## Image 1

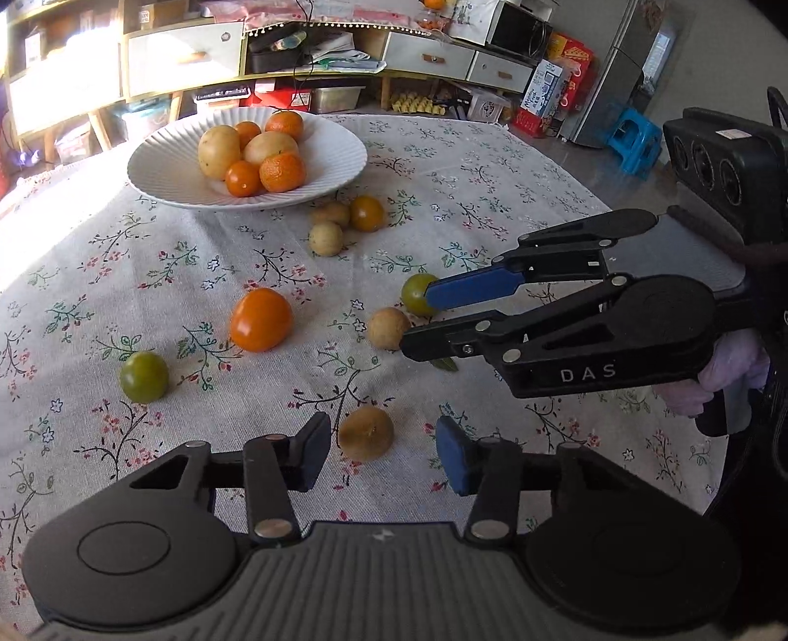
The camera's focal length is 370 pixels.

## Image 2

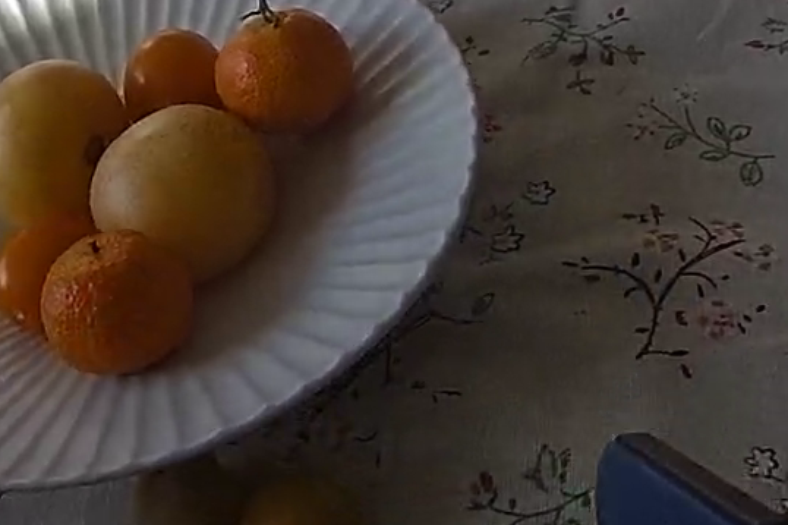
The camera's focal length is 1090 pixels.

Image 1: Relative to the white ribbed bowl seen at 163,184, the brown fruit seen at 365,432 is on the right in the image.
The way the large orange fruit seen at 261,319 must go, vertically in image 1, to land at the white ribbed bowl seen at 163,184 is up.
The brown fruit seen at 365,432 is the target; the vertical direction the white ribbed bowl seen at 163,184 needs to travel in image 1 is down.
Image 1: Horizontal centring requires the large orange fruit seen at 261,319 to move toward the right.
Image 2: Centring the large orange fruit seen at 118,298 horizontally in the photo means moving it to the right.
